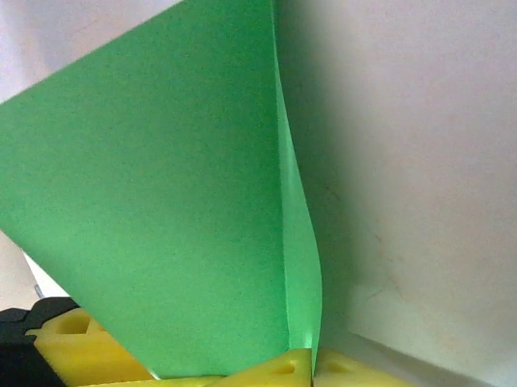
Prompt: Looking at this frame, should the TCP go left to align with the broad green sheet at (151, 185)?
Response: Yes.

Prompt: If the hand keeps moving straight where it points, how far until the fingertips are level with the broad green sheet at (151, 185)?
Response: Roughly 0.4 in.

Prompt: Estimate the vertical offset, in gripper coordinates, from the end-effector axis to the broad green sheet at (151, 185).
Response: Up by 1.7 in.

